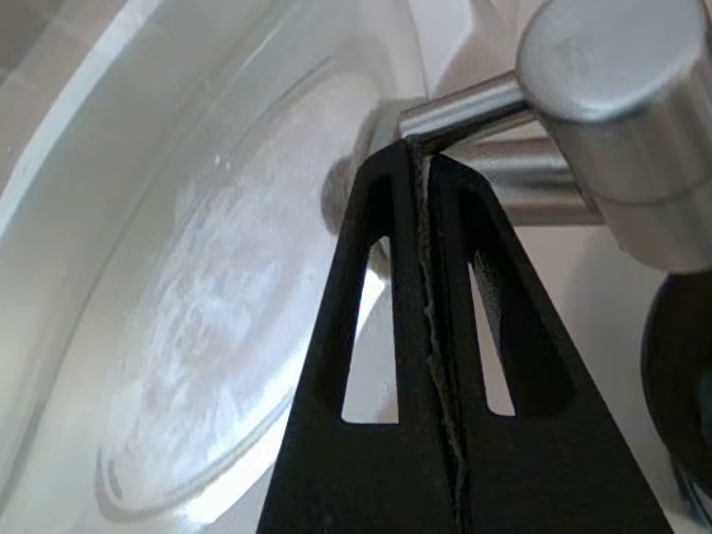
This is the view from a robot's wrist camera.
> Depth reading at the brushed-steel dispenser tap at column 640, row 116?
4.1 in.
> Report the depth value at point column 570, row 393.
3.4 in.
> What distance separates point column 542, row 79 from the camera?
4.3 in.
> Distance from camera: which is greater, point column 310, row 31 or point column 26, row 76?
Point column 310, row 31.
> Let me know the depth of point column 378, row 67.
6.6 in.
> Range to point column 698, row 532?
11.5 in.
> Please estimate how far point column 698, row 532 lies from the brushed-steel dispenser tap at column 640, row 116.
9.2 in.
> What's the depth of point column 556, row 528 in this frame?
2.9 in.
